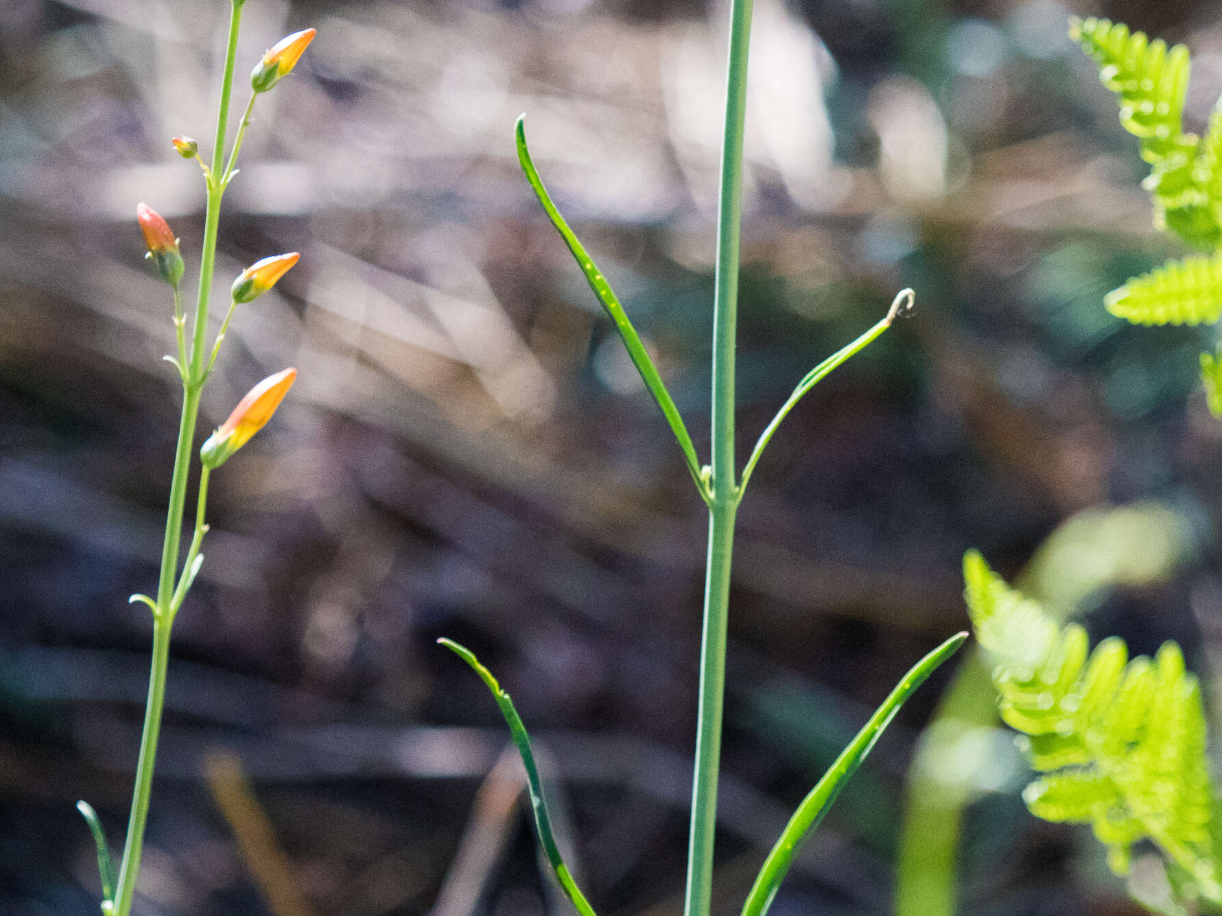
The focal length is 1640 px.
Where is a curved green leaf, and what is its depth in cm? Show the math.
Pixel: (614, 311)
Edge pixels: (516, 120), (709, 499)
Size in pixels = √((709 - 516)² + (499 - 120)²) = 425 px
True size ≈ 5.9 cm
Depth = focal length · true size / size in pixels = 1640 · 5.9 / 425 = 22.8 cm
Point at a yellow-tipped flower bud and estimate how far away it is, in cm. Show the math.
Pixel: (248, 418)
Edge pixels: (204, 463), (294, 368)
Size in pixels = √((294 - 204)² + (463 - 368)²) = 131 px
True size ≈ 1.9 cm
Depth = focal length · true size / size in pixels = 1640 · 1.9 / 131 = 23.8 cm
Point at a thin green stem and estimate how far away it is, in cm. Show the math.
Pixel: (194, 545)
Edge pixels: (177, 613), (206, 464)
Size in pixels = √((206 - 177)² + (613 - 464)²) = 152 px
True size ≈ 2.3 cm
Depth = focal length · true size / size in pixels = 1640 · 2.3 / 152 = 24.8 cm
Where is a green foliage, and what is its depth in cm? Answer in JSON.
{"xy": [1188, 291], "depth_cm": 23.6}
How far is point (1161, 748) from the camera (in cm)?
23.7
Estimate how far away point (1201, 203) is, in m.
0.245
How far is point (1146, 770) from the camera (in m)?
0.237
